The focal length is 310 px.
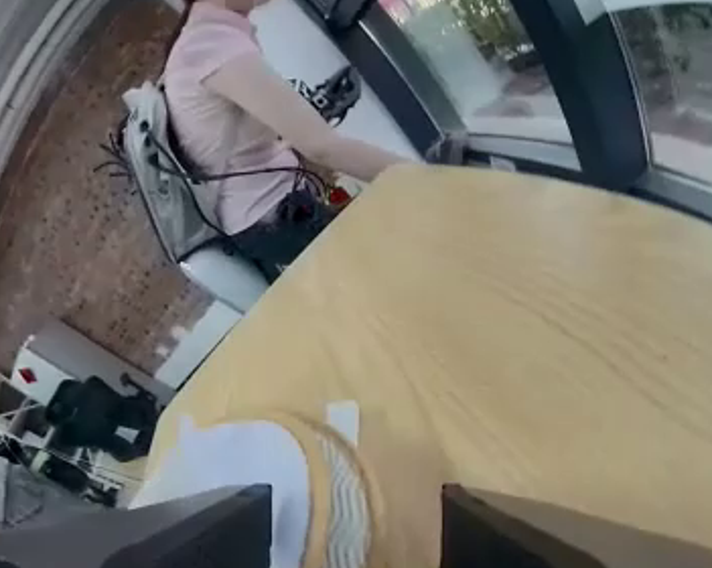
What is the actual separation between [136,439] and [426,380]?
96.21 inches

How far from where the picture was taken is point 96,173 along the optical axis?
195.1cm

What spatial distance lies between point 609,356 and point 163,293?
9.781ft

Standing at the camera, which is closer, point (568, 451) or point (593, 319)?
point (568, 451)

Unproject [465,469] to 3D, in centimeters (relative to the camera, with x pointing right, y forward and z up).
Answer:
(4.9, 11.5, -7.9)

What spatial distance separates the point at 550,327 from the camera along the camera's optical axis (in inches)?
5.28

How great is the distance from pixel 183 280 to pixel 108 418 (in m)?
1.29

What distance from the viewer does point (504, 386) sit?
0.13 metres

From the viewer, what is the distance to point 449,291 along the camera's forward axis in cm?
19.8

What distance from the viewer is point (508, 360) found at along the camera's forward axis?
13.8 centimetres

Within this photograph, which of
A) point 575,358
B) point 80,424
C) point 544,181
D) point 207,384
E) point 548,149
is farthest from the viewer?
point 80,424

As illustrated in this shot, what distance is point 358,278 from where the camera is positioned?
29.0 cm

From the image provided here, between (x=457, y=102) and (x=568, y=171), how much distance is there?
0.81 meters

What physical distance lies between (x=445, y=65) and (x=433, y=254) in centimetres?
127.2

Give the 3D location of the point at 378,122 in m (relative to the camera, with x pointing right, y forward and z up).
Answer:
(0.095, 1.276, 0.690)

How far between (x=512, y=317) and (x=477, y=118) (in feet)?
4.52

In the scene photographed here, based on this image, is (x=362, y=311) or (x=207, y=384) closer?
(x=362, y=311)

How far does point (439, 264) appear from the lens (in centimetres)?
22.2

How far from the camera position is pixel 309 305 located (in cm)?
32.5

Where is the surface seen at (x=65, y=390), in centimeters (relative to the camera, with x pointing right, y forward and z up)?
(-177.1, 137.0, -57.0)

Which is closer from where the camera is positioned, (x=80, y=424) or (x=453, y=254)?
(x=453, y=254)

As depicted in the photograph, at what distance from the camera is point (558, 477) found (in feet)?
0.29

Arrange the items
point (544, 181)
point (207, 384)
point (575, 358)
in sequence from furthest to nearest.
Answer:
point (207, 384) → point (544, 181) → point (575, 358)
